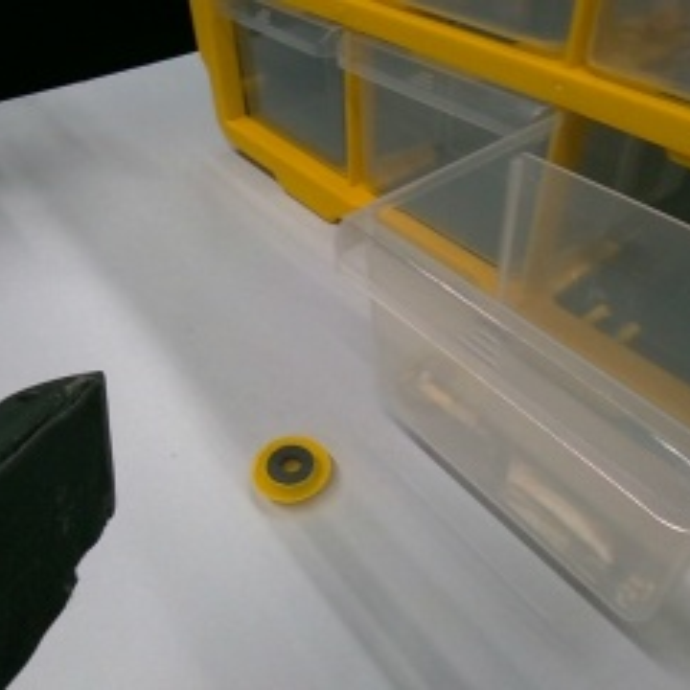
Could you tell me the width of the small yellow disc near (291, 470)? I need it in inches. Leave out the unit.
1
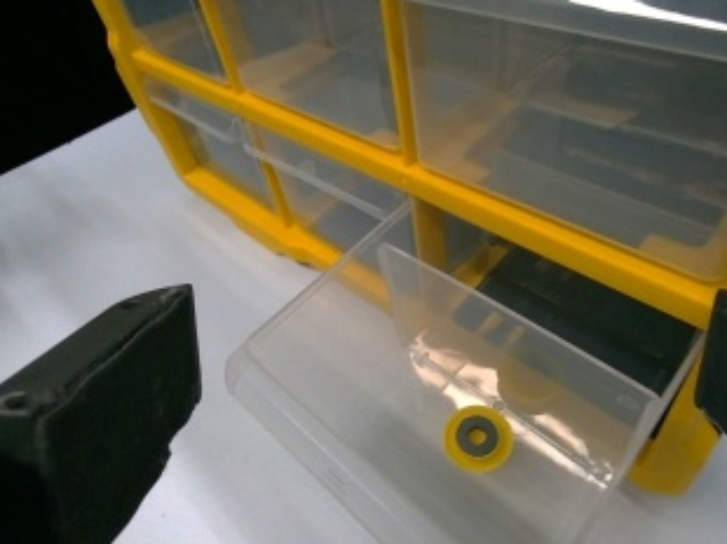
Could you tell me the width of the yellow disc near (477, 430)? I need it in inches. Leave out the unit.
1
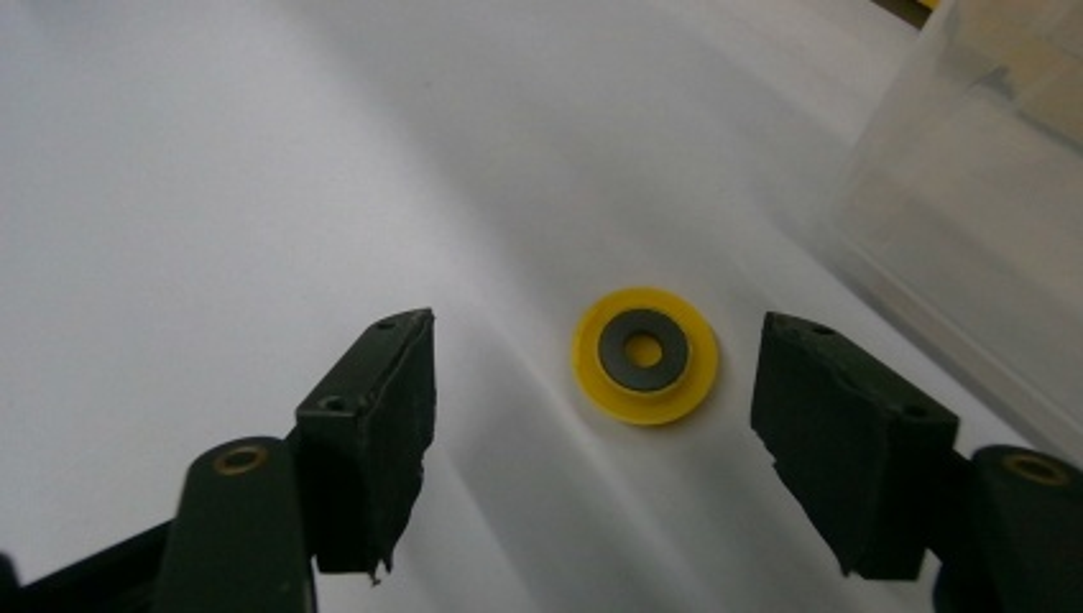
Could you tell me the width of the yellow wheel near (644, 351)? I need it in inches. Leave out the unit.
1
